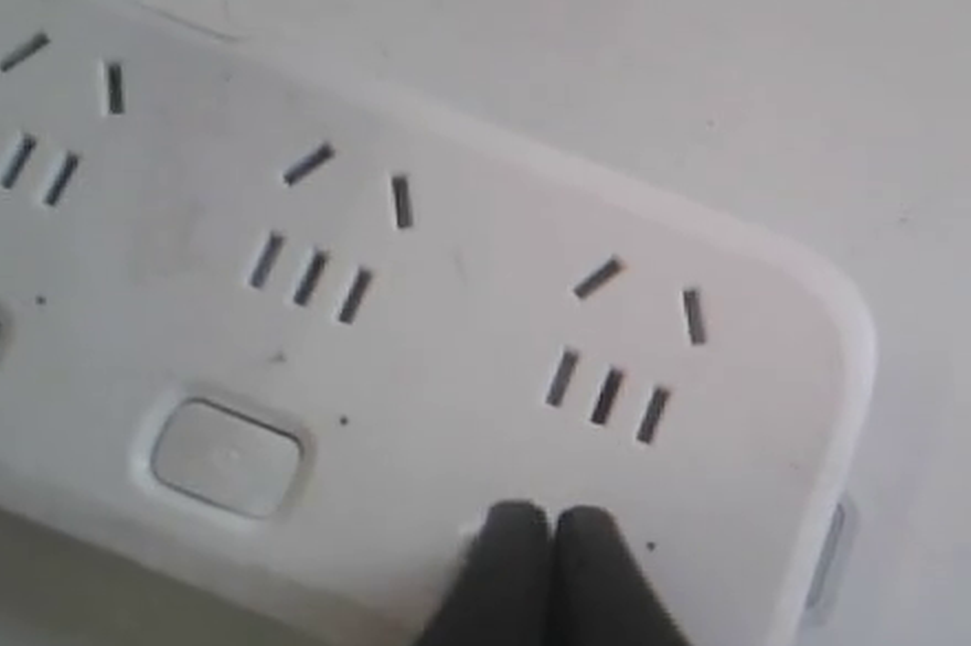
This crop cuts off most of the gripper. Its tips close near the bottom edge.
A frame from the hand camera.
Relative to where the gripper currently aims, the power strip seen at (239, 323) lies 3.5 cm left and 3.3 cm up.
